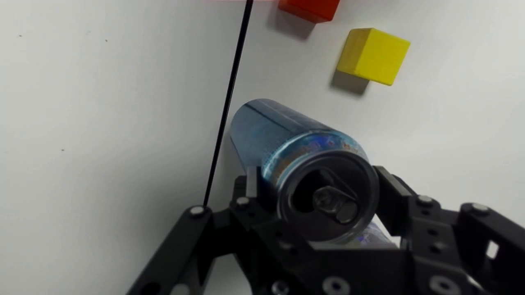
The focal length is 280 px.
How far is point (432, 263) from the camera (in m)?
0.078
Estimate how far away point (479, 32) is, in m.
0.358
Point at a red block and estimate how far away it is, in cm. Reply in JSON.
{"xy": [312, 11], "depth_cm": 27.7}
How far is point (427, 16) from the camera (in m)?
0.342
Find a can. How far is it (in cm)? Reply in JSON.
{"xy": [318, 173], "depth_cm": 14.8}
